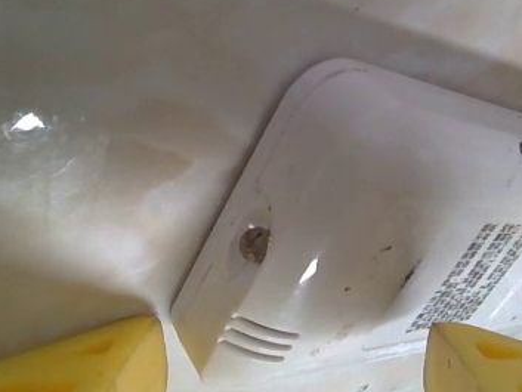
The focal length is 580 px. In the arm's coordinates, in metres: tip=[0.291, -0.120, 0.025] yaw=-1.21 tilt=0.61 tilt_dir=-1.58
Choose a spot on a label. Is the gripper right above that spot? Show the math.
Label: at (484, 264)
Where the gripper would land: (296, 349)
Error right in the image ≈ 0.036 m
Error up in the image ≈ 0.004 m
Image right, in the arm's axes = (cos(yaw), sin(yaw)) = (cos(-1.21), sin(-1.21)) = (0.353, -0.936)
Image up, in the arm's axes = (-sin(yaw), cos(yaw)) = (0.936, 0.353)
Move = error right × image right + error up × image up = 0.036 × (0.353, -0.936) + 0.004 × (0.936, 0.353) = (0.016, -0.032) m
New position = tip + move = (0.291, -0.120) + (0.016, -0.032) = (0.307, -0.152) m
Distance to move = √(0.016² + (-0.032)²) = 0.036 m
Lined up (within 0.02 m)? 0.036 ≥ 0.02, so no
